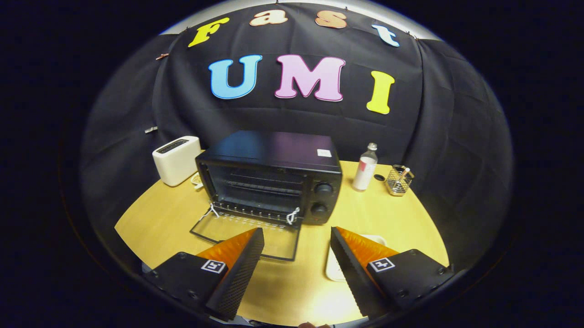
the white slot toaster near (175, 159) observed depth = 435 mm
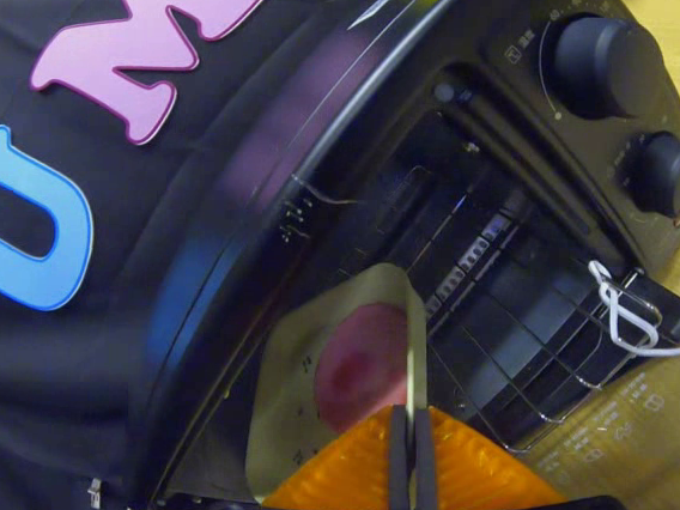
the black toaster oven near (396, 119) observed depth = 85 mm
